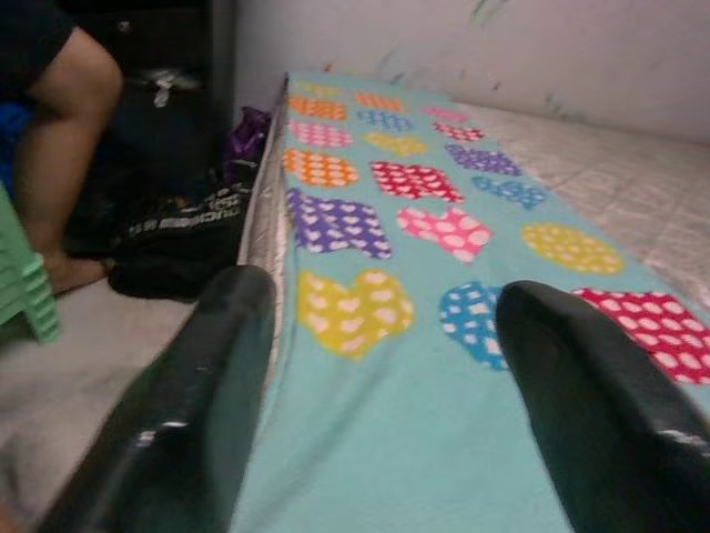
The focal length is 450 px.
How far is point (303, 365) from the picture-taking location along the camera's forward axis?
0.32m

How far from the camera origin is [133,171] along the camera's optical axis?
38.50 inches

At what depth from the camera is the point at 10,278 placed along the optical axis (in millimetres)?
712

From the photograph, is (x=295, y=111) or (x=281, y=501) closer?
(x=281, y=501)

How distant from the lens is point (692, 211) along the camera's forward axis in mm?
837

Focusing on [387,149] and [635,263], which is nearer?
[635,263]

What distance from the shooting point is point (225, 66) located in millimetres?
1077

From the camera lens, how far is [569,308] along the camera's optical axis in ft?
0.26

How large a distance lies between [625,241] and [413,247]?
1.206 feet

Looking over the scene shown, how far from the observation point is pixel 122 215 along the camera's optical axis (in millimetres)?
962

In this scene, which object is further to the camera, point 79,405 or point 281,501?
point 79,405

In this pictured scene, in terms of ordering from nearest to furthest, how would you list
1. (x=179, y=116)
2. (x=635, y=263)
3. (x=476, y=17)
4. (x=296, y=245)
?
(x=296, y=245) < (x=635, y=263) < (x=179, y=116) < (x=476, y=17)

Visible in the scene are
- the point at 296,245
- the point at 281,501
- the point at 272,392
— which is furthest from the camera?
the point at 296,245

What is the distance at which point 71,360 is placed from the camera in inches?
30.86

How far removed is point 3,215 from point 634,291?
895 mm

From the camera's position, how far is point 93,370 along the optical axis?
775 millimetres

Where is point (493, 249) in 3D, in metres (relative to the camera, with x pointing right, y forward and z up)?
(0.161, 0.540, 0.020)

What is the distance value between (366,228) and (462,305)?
157 millimetres

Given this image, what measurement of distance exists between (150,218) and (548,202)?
2.541 ft

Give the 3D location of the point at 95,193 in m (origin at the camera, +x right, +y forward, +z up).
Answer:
(-0.547, 0.930, 0.151)

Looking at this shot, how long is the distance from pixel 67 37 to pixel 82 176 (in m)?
0.23

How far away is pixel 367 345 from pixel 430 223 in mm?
264

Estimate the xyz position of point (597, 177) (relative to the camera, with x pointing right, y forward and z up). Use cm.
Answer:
(49.4, 92.9, 18.5)
